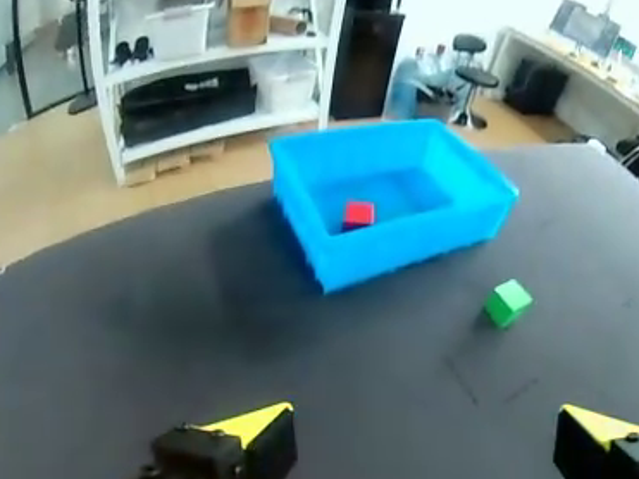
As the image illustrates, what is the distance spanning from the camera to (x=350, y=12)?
1636 millimetres

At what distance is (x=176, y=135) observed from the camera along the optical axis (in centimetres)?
164.8

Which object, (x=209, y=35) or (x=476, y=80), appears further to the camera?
(x=476, y=80)

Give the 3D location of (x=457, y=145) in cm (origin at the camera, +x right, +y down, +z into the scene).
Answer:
(16.3, -11.9, 41.2)

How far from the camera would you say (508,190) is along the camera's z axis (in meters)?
0.35

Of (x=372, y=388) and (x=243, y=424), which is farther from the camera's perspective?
(x=372, y=388)

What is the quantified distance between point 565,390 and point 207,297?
34.4 centimetres

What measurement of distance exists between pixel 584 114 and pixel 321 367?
3.05 metres

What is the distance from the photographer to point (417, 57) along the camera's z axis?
1.98 metres

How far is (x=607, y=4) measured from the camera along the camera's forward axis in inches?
75.01

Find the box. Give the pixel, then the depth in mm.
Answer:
(409, 242), 326 mm

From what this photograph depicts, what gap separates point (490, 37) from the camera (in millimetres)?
2161

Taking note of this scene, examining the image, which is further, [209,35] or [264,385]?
[209,35]

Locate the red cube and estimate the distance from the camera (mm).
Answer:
(359,214), 358 mm

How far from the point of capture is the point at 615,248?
15.62 inches

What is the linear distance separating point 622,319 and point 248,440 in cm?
43.4

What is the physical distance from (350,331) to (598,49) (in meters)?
2.84

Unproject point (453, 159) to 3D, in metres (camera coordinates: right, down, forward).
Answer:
(0.163, -0.103, 0.424)

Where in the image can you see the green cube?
[507,302]

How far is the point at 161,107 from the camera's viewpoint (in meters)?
1.55
